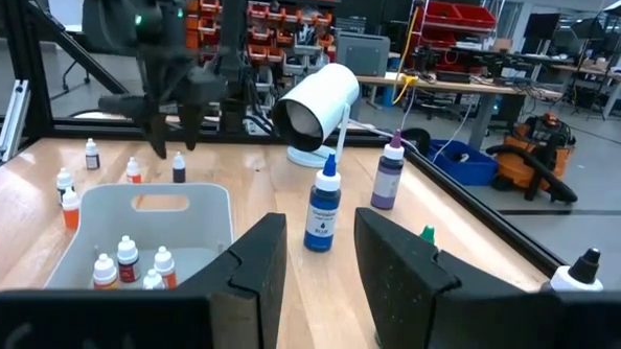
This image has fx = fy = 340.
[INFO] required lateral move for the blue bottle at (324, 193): right
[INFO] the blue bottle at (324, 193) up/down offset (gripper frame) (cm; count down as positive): 10
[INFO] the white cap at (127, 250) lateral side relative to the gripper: left
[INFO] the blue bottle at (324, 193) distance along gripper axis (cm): 23
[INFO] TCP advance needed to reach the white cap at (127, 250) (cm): 16
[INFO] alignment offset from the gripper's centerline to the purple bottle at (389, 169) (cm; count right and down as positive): 13, 12
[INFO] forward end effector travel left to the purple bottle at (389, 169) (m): 0.33
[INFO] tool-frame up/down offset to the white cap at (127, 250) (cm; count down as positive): 12
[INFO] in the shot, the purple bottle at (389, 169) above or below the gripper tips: above
